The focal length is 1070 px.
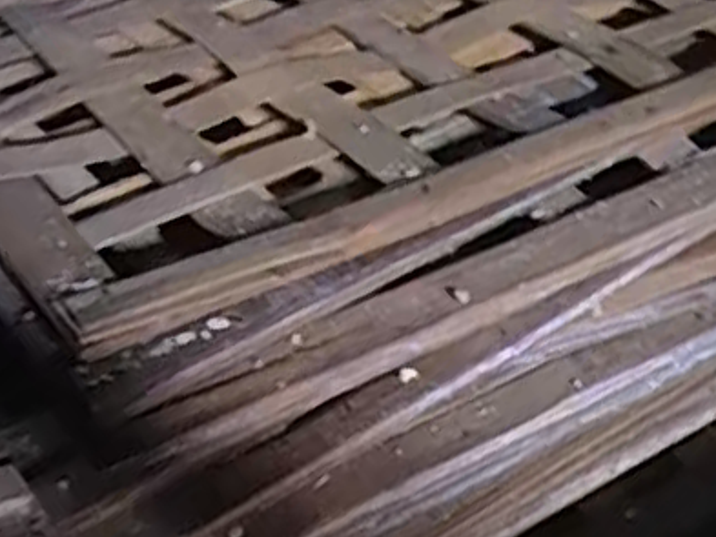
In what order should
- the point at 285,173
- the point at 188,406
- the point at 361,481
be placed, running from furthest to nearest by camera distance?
1. the point at 361,481
2. the point at 285,173
3. the point at 188,406

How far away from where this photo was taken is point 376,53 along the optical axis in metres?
0.54

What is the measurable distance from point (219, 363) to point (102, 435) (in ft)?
0.15

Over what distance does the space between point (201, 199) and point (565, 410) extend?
0.22 metres

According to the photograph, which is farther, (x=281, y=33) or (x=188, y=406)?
(x=281, y=33)

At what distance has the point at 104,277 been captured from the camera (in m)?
0.40

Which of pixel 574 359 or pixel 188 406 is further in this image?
pixel 574 359

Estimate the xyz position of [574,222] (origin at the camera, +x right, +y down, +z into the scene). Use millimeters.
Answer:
(93, -19, 452)

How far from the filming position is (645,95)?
1.554 feet

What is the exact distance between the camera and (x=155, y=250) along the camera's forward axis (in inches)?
17.06

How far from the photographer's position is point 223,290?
38.8 cm

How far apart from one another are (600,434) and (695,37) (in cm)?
21.7

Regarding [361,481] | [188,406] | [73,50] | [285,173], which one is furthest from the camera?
[73,50]

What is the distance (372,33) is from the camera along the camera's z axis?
0.56 m

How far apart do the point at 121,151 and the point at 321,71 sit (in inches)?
4.14

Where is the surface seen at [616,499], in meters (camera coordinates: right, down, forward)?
(0.145, 0.130, 0.602)

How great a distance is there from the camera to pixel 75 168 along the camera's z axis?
1.565 ft

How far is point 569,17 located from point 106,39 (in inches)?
9.73

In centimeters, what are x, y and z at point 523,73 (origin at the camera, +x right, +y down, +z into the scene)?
(8.0, -9.4, 50.4)

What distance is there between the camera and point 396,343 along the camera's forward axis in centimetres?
40.7

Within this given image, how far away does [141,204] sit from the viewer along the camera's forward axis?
0.45m

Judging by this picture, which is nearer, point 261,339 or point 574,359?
point 261,339

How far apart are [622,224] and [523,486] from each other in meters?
0.17
